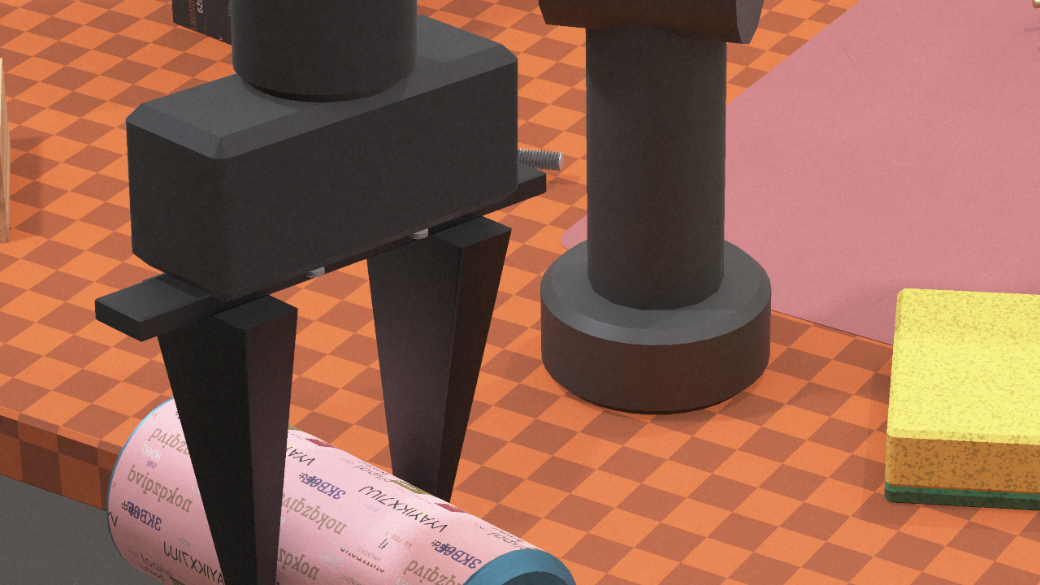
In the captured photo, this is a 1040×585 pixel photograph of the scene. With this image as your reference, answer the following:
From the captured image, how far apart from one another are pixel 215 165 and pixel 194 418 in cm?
8.1

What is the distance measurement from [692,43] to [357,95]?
387 mm

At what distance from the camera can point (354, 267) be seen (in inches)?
55.05

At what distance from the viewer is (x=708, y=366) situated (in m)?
1.29

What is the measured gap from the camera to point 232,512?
914 mm

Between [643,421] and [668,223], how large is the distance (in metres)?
0.07

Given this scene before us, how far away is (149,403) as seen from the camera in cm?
131.4

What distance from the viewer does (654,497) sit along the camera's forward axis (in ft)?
4.12

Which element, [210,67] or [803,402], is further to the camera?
[210,67]

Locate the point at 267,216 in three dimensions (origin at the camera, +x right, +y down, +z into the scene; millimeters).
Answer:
(-60, -18, 869)

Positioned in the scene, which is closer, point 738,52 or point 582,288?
point 582,288

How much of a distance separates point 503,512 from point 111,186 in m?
0.29

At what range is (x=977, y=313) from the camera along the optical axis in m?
1.30

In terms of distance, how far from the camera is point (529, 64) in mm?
1549

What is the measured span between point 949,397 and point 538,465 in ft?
0.47

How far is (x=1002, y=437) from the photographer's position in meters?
1.23

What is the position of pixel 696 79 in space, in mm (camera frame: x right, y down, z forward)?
(60, -73, 1256)

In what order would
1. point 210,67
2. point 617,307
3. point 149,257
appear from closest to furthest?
point 149,257 < point 617,307 < point 210,67

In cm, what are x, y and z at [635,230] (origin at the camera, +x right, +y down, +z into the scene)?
(4.0, -2.2, 128.2)

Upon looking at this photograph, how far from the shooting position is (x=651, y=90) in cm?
125.4

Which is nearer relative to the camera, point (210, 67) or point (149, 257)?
point (149, 257)

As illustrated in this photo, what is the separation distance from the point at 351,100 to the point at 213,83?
0.04 metres

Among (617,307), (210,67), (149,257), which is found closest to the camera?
(149,257)
